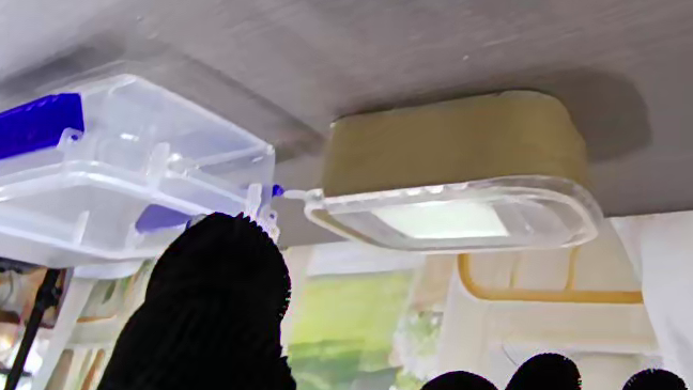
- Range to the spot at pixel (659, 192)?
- Approximately 37.8 cm.
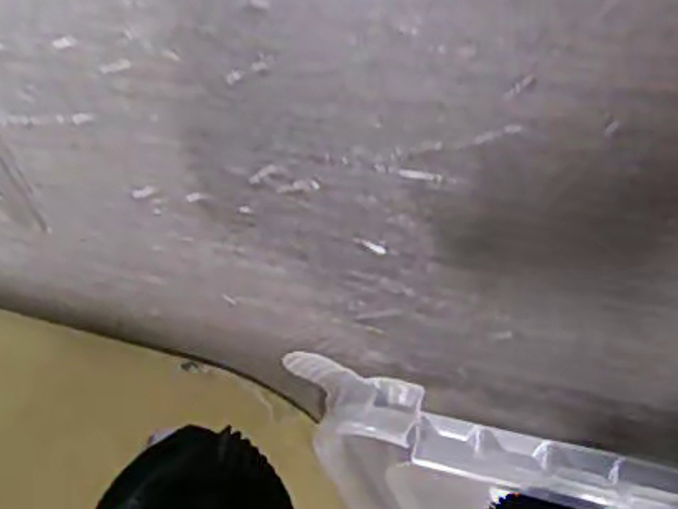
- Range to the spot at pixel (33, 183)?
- Approximately 17.6 cm.
